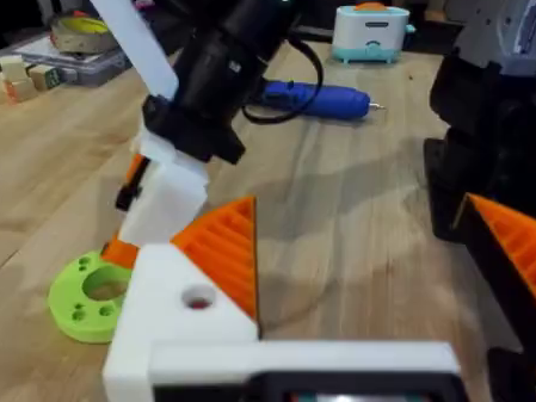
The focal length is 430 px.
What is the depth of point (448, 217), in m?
0.441
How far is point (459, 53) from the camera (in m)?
0.420
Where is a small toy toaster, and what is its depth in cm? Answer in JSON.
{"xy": [373, 32], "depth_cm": 81.1}
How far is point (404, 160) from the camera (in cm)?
55.2
